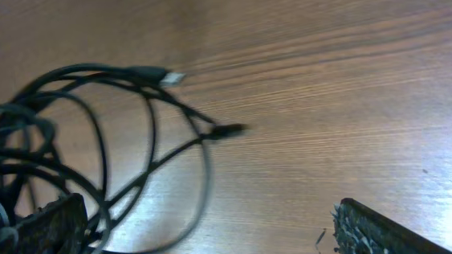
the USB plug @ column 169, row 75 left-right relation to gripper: Left.
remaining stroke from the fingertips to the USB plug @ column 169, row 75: 9.5 in.
